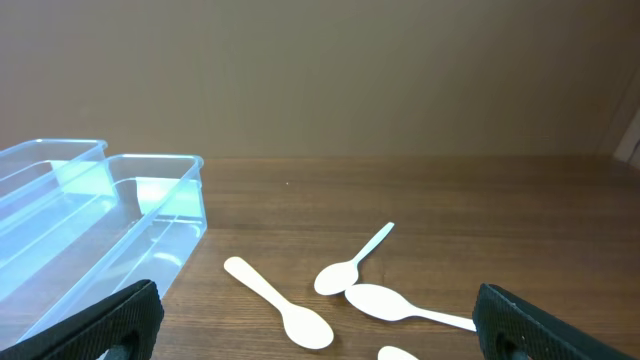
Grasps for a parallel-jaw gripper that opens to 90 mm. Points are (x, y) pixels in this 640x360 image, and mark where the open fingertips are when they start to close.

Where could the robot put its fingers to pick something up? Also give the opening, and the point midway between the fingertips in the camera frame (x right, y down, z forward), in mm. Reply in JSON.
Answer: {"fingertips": [[343, 315], [377, 283]], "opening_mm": 56, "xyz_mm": [44, 120, 324]}

